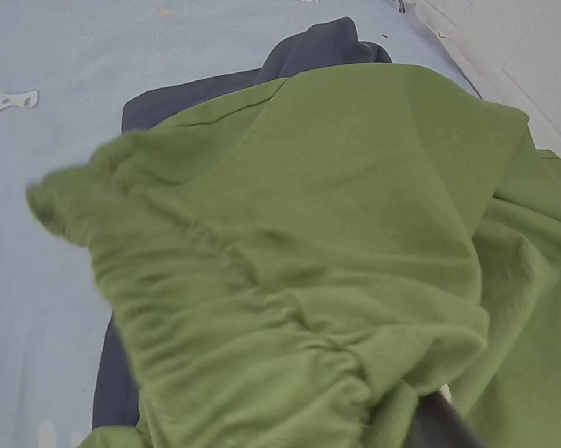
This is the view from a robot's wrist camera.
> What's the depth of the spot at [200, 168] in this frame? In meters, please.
0.148
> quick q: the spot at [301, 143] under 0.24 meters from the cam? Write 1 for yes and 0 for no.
1
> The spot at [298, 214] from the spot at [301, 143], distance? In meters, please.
0.036
